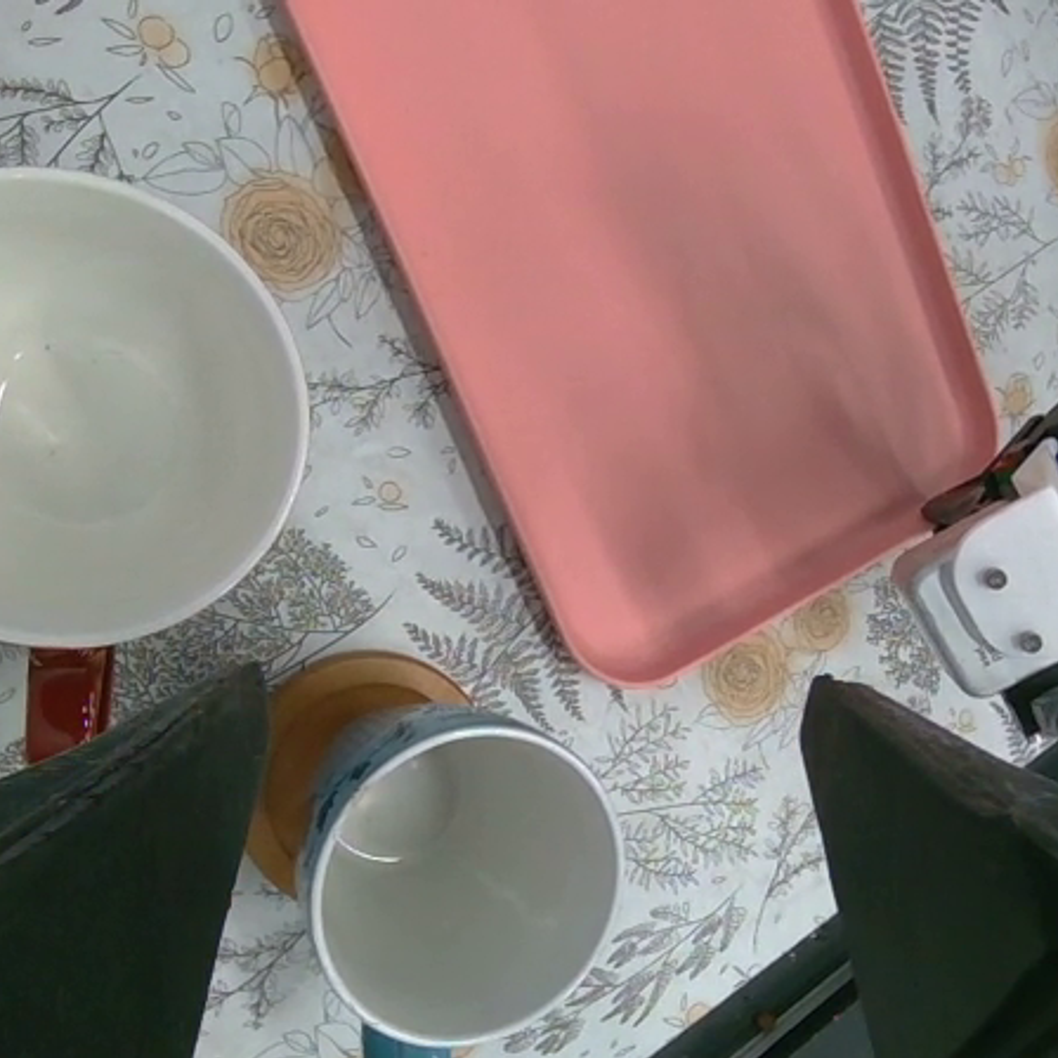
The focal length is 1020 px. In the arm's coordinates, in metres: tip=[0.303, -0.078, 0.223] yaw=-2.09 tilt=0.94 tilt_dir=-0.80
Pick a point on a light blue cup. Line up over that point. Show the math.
Light blue cup: pixel (459, 872)
Spot straight below the gripper: (322, 643)
Gap right in the image ≈ 0.039 m
Gap up in the image ≈ -0.073 m
Image right, in the arm's axes = (cos(yaw), sin(yaw)) = (cos(-2.09), sin(-2.09)) = (-0.496, -0.868)
Image up, in the arm's axes = (-sin(yaw), cos(yaw)) = (0.868, -0.496)
Move = gap right × image right + gap up × image up = 0.039 × (-0.496, -0.868) + (-0.073) × (0.868, -0.496) = (-0.083, 0.002) m
New position = tip + move = (0.303, -0.078) + (-0.083, 0.002) = (0.220, -0.076) m
Length of the move = √((-0.083)² + 0.002²) = 0.083 m
Lined up already (within 0.02 m)? 0.083 ≥ 0.02, so no
